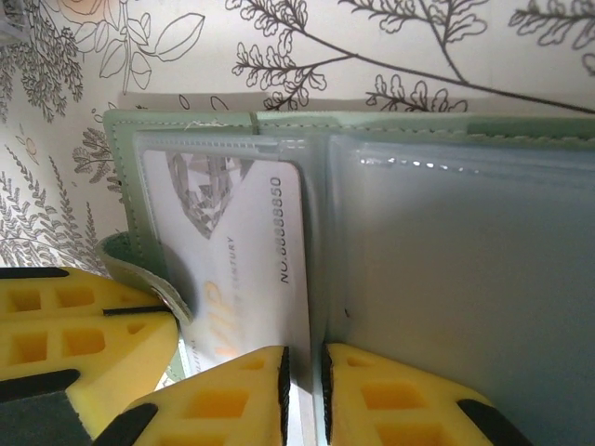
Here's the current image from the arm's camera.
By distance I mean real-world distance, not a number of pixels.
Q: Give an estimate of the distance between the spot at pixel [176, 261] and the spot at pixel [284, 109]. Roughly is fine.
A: roughly 58mm
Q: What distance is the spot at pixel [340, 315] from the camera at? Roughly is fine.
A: roughly 83mm
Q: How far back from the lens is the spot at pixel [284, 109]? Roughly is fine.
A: roughly 81mm
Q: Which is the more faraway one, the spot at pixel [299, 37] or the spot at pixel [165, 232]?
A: the spot at pixel [165, 232]
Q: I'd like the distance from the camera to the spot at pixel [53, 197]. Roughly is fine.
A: roughly 162mm
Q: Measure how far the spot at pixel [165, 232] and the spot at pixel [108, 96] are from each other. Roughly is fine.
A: roughly 49mm
